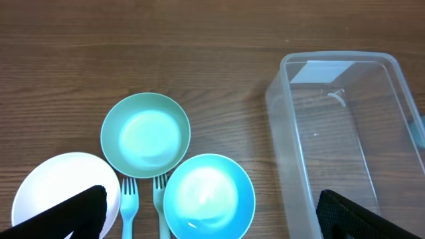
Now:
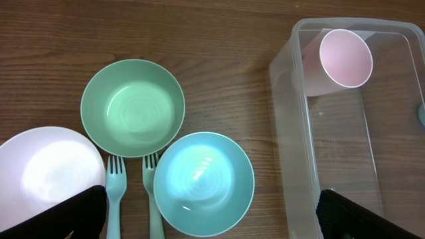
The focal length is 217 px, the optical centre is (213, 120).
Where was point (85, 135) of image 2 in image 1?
[105, 159]
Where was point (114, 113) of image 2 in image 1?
[128, 140]
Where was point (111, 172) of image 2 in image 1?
[125, 193]
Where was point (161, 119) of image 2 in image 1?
[169, 144]
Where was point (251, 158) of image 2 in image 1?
[252, 177]
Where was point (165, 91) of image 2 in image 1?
[172, 119]
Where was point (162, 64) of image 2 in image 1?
[170, 95]
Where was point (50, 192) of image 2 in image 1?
hidden
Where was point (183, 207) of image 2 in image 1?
[190, 225]
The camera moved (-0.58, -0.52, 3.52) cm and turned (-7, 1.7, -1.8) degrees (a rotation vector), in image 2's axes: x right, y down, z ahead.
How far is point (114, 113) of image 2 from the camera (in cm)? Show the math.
In image 1: (128, 140)
Lens distortion: small
Corrected for the turn = (128, 140) rotated by (7, -1.7, 1.8) degrees = (121, 111)
Disparity in x = 121 - 114 = 7 px, too small to triangulate
Depth ~ 29.2 cm
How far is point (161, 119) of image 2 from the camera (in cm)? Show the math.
In image 1: (169, 144)
Lens distortion: small
Corrected for the turn = (169, 144) rotated by (7, -1.7, 1.8) degrees = (162, 116)
Disparity in y = 116 - 119 = -3 px, too small to triangulate
Depth ~ 30.2 cm
